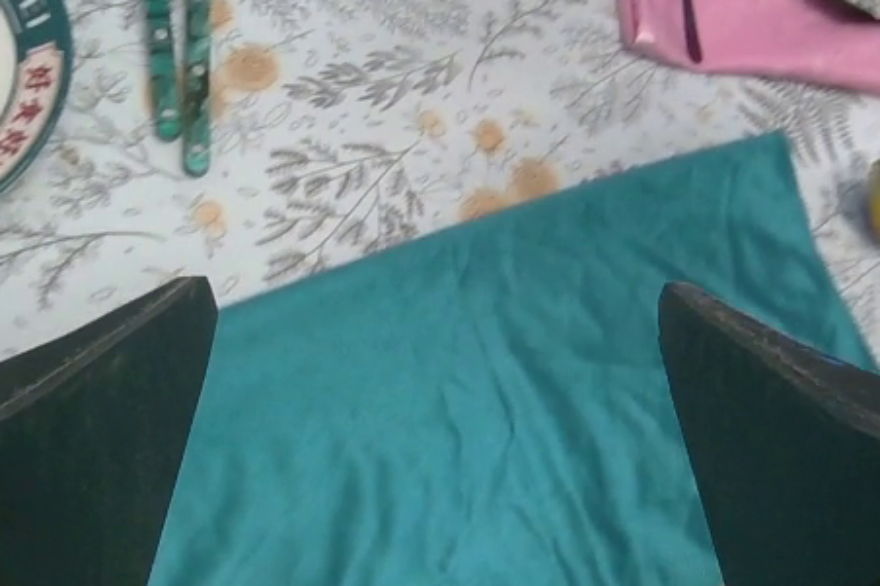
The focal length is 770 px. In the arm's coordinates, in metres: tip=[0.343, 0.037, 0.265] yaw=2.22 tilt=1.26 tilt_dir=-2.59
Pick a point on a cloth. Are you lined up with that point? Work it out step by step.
Cloth: pixel (437, 472)
Where the gripper would land, going straight down: (287, 418)
Gap right in the image ≈ 0.077 m
Gap up in the image ≈ -0.023 m
Image right, in the arm's axes = (cos(yaw), sin(yaw)) = (cos(2.22), sin(2.22)) = (-0.605, 0.797)
Image up, in the arm's axes = (-sin(yaw), cos(yaw)) = (-0.797, -0.605)
Move = gap right × image right + gap up × image up = 0.077 × (-0.605, 0.797) + (-0.023) × (-0.797, -0.605) = (-0.028, 0.075) m
Target = tip + move = (0.343, 0.037) + (-0.028, 0.075) = (0.315, 0.112) m
Length of the move = √((-0.028)² + 0.075²) = 0.080 m
Lined up (within 0.02 m)? 0.080 ≥ 0.02, so no
